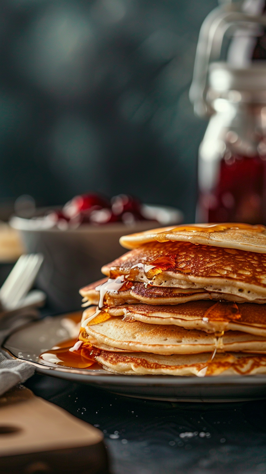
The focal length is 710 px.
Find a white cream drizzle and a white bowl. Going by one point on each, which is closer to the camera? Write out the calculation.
White cream drizzle: at (109, 287), depth ≈ 39.8 cm
White bowl: at (80, 251), depth ≈ 54.1 cm
Depths: 39.8 < 54.1
Closer to the camera: white cream drizzle
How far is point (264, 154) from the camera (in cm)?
60.3
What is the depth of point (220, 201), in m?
0.62
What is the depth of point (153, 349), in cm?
36.6
